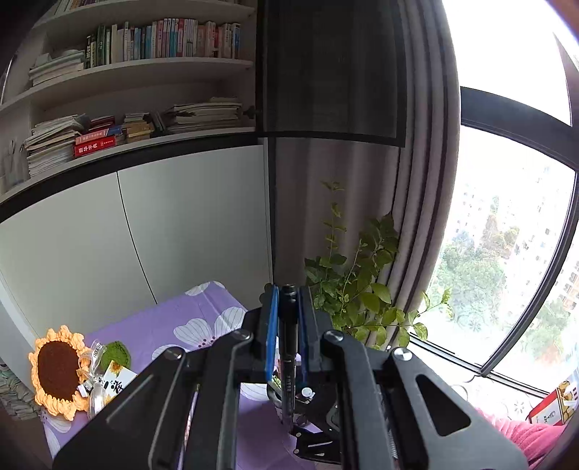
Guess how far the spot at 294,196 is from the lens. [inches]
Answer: 33.8 in
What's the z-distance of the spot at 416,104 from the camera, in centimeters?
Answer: 43.5 cm
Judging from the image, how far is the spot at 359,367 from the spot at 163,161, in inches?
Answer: 26.2 in
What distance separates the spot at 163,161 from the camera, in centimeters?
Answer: 53.6 cm
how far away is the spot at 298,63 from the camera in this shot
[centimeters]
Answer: 56.0 cm
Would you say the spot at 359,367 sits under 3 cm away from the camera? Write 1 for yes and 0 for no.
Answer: 0
